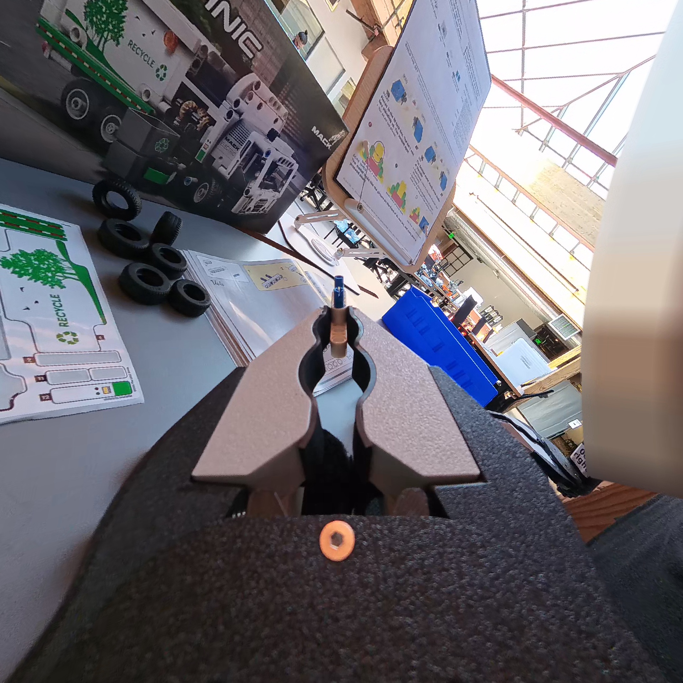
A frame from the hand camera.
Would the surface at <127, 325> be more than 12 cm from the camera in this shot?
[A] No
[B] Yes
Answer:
[B] Yes
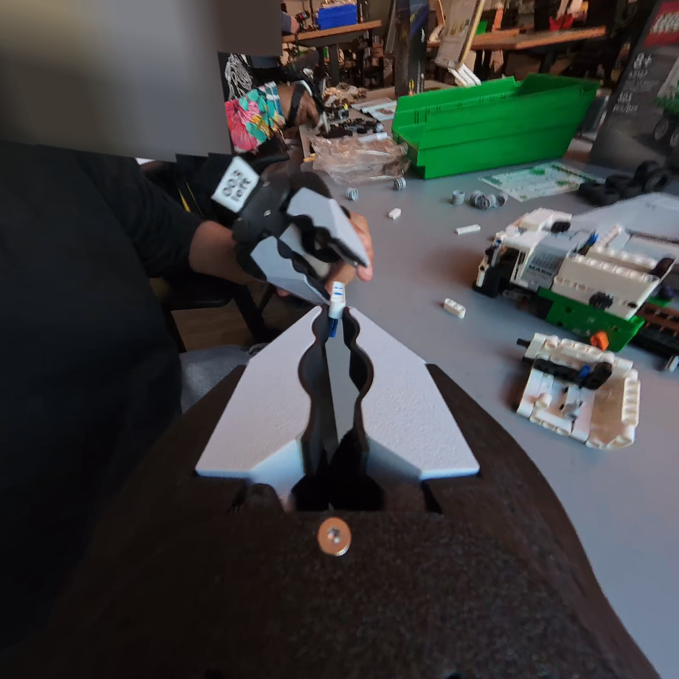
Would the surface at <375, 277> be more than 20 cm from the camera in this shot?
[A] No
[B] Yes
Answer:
[B] Yes
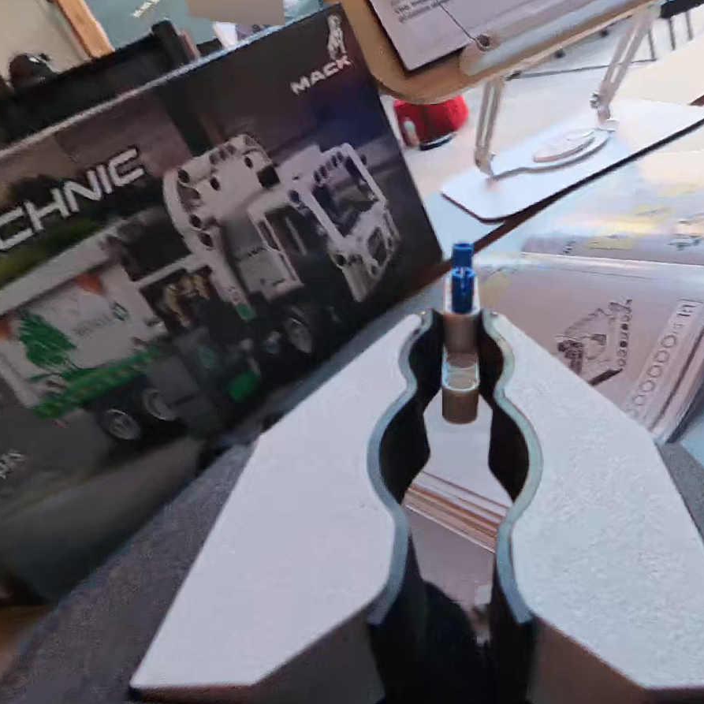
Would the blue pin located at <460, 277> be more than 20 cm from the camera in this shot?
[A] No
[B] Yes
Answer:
[A] No
